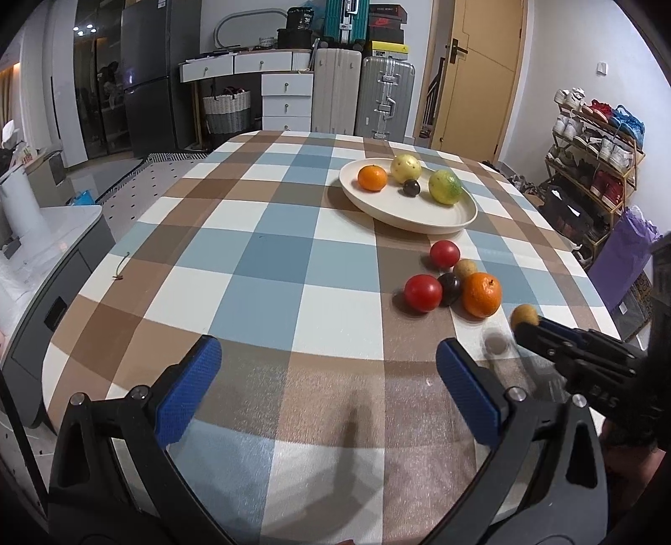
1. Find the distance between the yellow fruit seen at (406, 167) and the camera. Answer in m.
Maybe 0.353 m.
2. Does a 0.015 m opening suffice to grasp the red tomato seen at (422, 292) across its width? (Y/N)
N
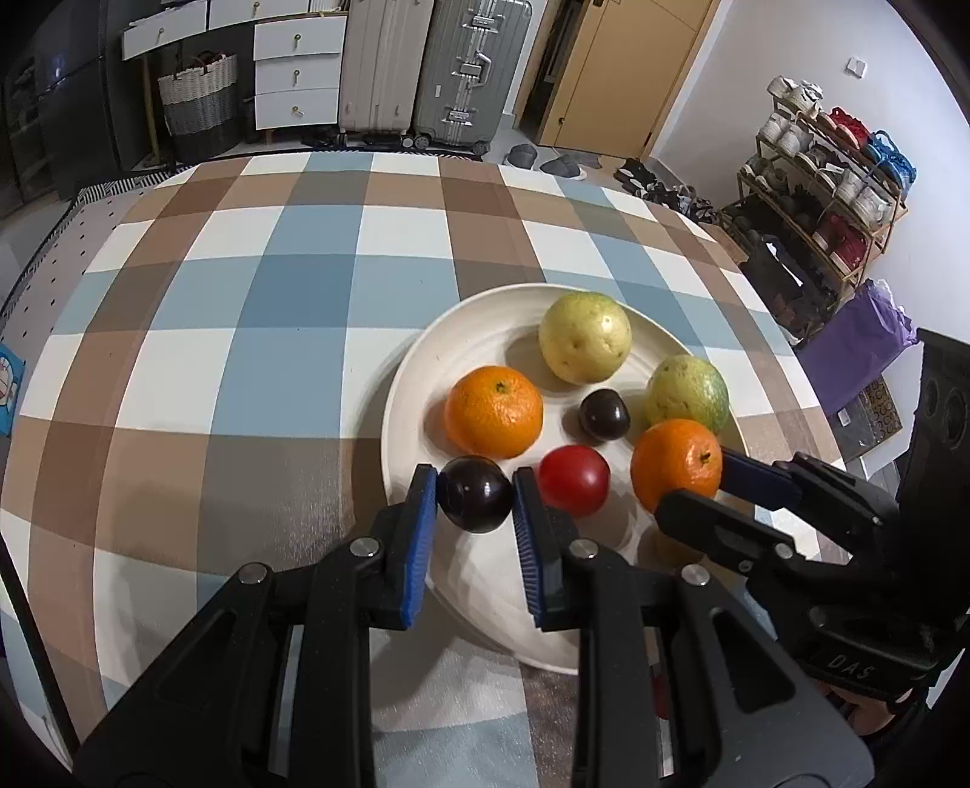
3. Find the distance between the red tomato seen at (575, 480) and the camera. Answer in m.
Maybe 0.140 m.
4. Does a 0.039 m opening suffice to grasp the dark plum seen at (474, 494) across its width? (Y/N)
Y
